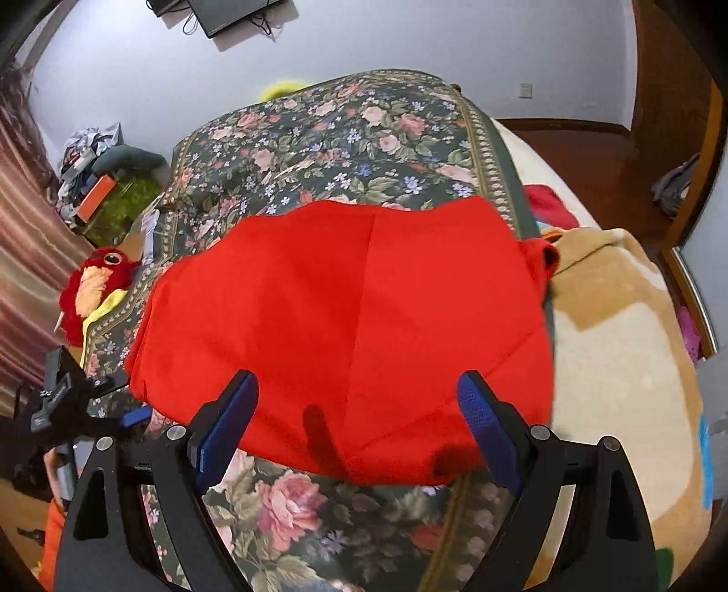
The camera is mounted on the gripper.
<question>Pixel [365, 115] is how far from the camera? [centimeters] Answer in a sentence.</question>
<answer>Pixel [365, 115] lies at roughly 41.1 centimeters from the camera.</answer>
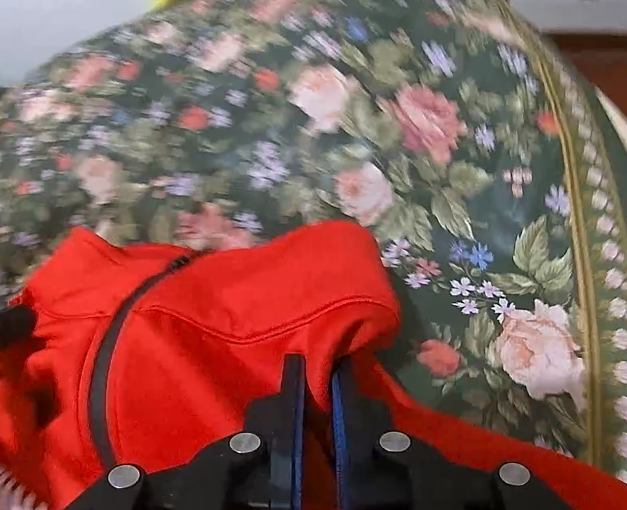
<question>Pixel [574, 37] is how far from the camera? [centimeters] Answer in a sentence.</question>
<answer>Pixel [574, 37] lies at roughly 94.7 centimeters from the camera.</answer>
